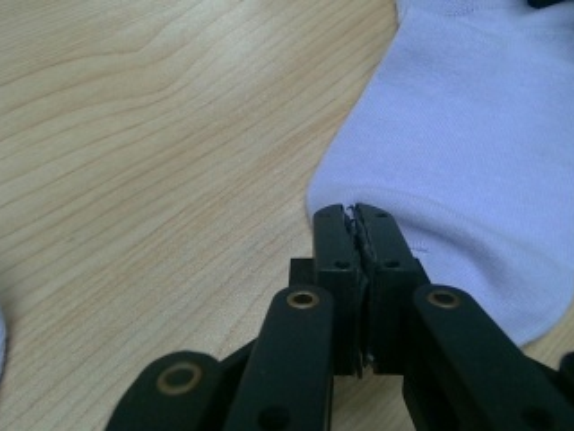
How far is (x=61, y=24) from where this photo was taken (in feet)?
0.53

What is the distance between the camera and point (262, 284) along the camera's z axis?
0.11 meters

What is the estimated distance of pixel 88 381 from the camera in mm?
100

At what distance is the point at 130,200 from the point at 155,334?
43 millimetres

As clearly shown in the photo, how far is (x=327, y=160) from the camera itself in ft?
0.42

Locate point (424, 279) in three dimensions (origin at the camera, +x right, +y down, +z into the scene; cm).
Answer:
(2.7, 1.3, 7.5)

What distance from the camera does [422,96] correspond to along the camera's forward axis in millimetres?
131

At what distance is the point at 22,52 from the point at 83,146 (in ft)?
0.18

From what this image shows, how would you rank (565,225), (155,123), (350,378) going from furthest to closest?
(155,123), (565,225), (350,378)

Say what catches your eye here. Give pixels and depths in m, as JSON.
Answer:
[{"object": "sock", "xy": [483, 135], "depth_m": 0.132}]

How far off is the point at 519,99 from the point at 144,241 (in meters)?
0.14

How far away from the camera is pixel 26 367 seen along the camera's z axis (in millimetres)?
102

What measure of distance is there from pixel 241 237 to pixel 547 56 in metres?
0.14

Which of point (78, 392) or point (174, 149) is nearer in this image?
point (78, 392)

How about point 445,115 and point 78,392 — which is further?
point 445,115

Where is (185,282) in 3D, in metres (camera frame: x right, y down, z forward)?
(-0.028, 0.019, 0.111)

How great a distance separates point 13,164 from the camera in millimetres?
131

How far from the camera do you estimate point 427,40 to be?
14.0cm
